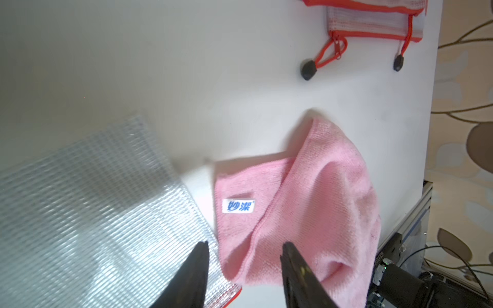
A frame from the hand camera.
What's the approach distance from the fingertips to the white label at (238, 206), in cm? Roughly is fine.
Ignoring sideways offset, the white label at (238, 206) is ahead of the fingertips along the tool axis by 5 cm.
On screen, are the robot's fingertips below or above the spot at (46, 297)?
In the photo, the robot's fingertips are above the spot at (46, 297).
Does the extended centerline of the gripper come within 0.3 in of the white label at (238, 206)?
no
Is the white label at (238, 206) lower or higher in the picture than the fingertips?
The white label at (238, 206) is higher in the picture.
